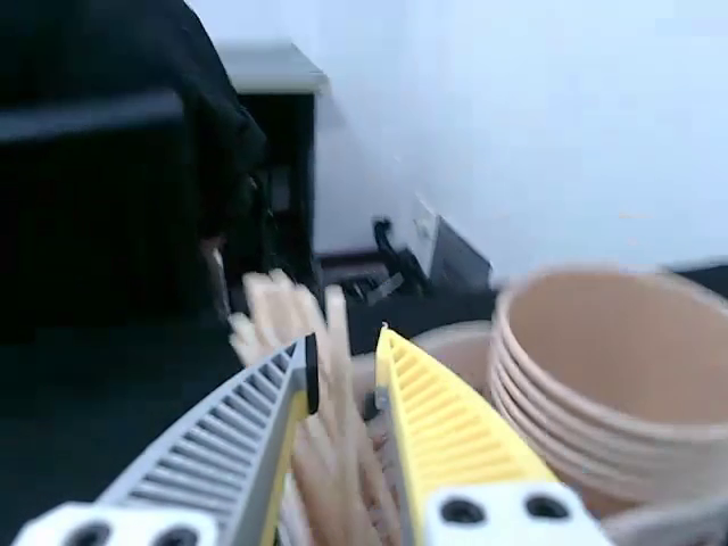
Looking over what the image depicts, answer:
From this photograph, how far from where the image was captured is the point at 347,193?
5.749 feet

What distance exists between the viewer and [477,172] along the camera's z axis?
124.1cm

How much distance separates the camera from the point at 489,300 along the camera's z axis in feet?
1.660

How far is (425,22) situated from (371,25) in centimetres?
20.7

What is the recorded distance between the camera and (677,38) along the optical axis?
2.352ft

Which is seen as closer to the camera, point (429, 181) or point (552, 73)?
point (552, 73)

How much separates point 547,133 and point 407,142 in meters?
0.626

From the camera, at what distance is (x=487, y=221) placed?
1228 millimetres

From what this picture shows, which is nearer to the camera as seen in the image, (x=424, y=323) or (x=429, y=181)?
(x=424, y=323)

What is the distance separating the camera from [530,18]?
99.6 cm

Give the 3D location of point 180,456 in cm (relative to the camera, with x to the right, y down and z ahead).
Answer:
(-2.8, 3.2, 8.6)

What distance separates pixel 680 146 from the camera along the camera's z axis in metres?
0.738

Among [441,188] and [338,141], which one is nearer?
[441,188]

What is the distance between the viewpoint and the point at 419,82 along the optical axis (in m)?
1.451

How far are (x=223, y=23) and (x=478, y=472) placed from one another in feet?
5.591

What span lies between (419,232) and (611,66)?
845mm

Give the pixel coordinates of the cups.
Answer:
(613, 365)

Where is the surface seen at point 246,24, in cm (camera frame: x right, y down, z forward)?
(-31.8, -73.0, 156.9)
